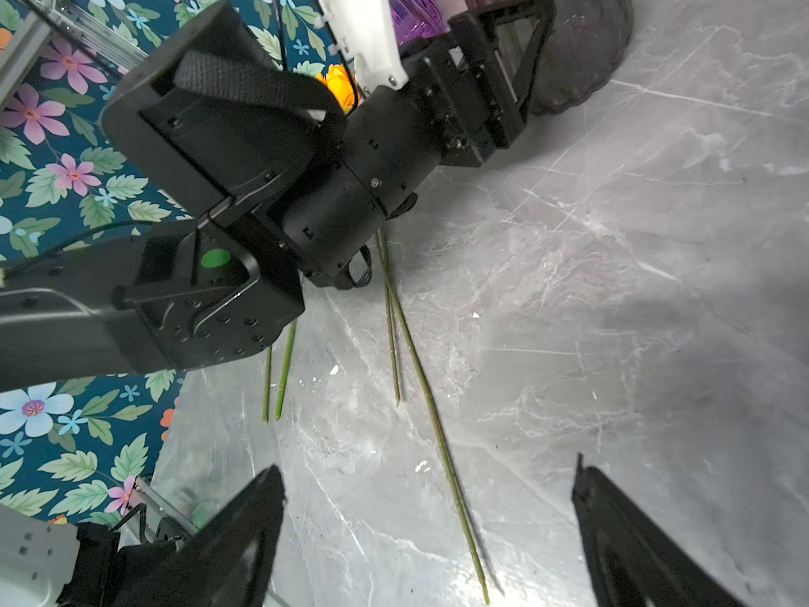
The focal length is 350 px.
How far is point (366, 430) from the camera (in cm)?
31.0
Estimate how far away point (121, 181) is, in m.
0.698
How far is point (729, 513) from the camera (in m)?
0.152
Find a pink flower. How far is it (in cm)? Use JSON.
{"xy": [27, 111], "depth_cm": 60.8}
